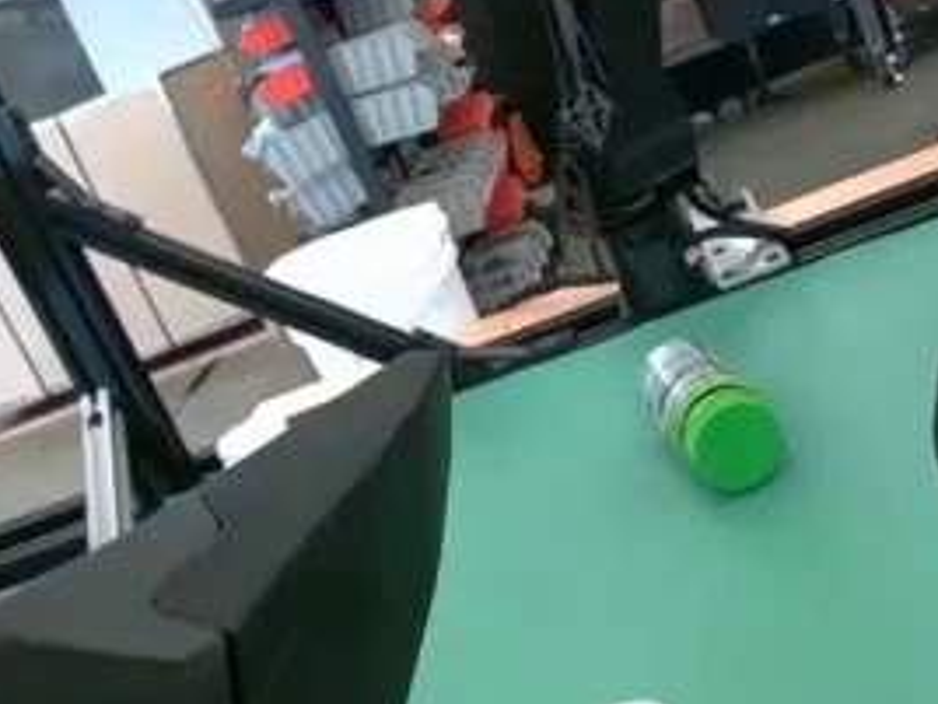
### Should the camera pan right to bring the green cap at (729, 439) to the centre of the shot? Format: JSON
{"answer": "yes"}

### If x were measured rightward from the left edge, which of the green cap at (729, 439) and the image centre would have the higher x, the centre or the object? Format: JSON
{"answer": "the object"}

